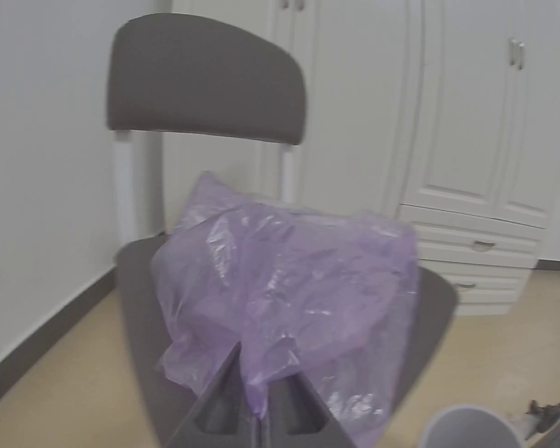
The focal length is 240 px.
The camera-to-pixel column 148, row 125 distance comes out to twenty-nine centimetres.
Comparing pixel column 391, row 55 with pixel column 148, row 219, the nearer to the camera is pixel column 391, row 55.
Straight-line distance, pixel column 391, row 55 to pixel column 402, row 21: twelve centimetres.
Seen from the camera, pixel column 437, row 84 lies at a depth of fifty-nine centimetres.
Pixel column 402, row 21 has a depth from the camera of fifty-three centimetres.
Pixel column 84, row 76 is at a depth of fifty-two centimetres.
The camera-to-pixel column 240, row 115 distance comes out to thirty-nine centimetres.
